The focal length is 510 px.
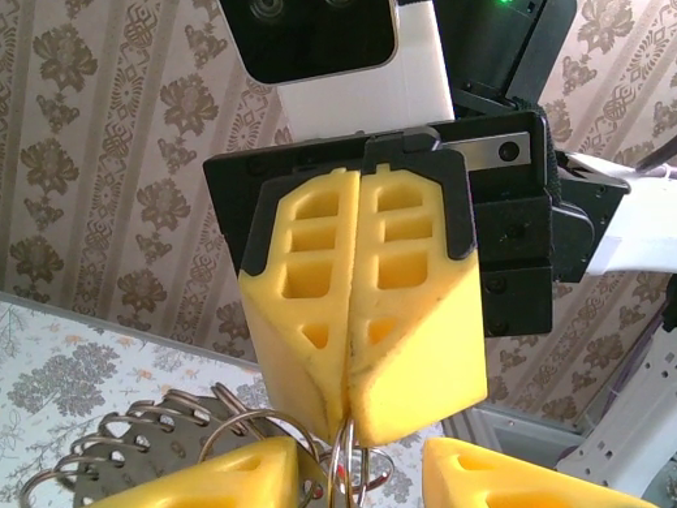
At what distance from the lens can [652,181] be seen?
0.290 meters

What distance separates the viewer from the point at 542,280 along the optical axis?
15.2 centimetres

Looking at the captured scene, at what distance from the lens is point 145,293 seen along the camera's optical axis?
2.362ft

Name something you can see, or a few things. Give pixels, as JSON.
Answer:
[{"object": "keyring", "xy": [139, 420]}]

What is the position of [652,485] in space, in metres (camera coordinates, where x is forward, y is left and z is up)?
(0.780, -0.506, -0.372)

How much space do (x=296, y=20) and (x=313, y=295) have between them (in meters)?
0.069

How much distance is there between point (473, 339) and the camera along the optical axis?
0.319ft

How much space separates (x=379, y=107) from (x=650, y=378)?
1.304ft

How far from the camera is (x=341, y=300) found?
0.097 m

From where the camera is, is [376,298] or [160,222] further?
[160,222]

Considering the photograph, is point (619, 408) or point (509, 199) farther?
point (619, 408)

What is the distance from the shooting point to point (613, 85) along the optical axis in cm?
62.2

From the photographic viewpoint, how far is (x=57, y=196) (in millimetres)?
656

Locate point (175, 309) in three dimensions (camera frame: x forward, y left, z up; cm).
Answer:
(73.3, 23.5, -8.0)

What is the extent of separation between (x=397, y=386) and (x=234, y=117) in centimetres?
58.3

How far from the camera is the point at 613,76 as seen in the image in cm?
61.8

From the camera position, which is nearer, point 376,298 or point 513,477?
point 513,477

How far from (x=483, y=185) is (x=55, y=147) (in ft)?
2.046
